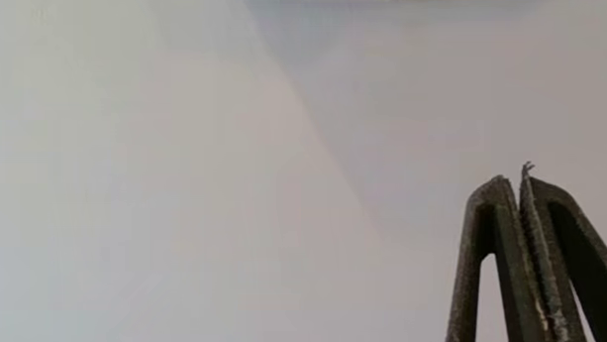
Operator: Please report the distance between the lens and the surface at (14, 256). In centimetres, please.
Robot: about 47.4 centimetres
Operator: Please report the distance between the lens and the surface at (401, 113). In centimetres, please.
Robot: about 35.2 centimetres
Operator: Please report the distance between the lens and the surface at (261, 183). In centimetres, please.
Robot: about 40.0 centimetres
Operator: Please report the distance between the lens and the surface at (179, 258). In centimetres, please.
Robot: about 45.1 centimetres
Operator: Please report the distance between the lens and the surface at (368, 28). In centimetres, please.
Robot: about 32.6 centimetres
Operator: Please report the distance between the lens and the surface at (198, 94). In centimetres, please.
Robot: about 37.0 centimetres
